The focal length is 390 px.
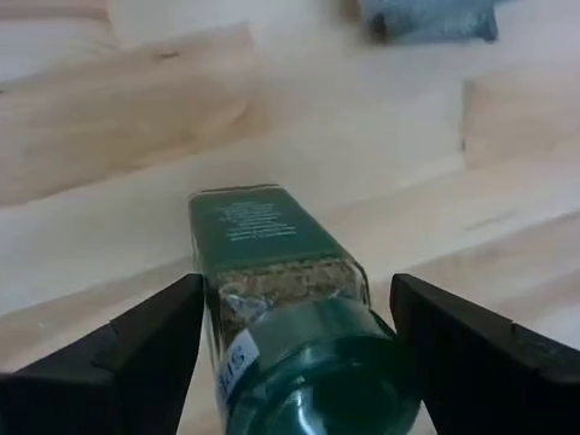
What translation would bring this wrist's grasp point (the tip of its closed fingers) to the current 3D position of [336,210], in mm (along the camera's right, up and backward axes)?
(19, 23, -78)

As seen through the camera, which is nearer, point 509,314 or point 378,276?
point 378,276

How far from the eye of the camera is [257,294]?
0.291 ft

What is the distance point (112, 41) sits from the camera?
5.28 inches

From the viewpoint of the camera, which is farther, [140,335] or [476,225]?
[476,225]

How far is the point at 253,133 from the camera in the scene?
0.16m

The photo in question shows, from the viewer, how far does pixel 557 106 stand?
20.7 cm

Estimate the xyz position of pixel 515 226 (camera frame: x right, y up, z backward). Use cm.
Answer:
(12.6, -0.5, -22.8)

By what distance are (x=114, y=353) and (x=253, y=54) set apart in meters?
0.12

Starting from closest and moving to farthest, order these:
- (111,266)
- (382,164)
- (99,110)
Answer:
1. (99,110)
2. (111,266)
3. (382,164)

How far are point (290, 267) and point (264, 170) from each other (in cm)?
8.2

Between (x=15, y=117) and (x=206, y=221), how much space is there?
0.08 metres

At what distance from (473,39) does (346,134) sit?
70 mm

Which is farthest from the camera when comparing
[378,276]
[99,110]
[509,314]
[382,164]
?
[509,314]

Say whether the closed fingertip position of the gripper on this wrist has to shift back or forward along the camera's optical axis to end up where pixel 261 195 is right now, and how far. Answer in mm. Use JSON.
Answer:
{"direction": "forward", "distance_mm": 39}

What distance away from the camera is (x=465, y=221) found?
8.47 inches

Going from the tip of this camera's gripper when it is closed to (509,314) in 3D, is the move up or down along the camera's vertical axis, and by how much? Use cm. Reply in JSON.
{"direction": "down", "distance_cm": 4.1}

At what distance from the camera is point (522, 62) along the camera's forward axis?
0.625 feet

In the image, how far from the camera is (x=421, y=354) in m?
0.09

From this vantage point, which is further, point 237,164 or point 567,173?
point 567,173

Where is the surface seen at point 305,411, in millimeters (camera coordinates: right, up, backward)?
(3, -37, -75)

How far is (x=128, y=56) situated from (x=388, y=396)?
0.443 ft

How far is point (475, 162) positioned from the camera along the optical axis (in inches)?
7.98

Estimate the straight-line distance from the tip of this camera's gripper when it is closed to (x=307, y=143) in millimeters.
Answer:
80

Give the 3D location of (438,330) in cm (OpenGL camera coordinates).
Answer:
(3.1, -2.4, -8.5)

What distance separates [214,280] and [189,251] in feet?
0.27

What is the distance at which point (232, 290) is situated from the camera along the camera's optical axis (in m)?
0.09
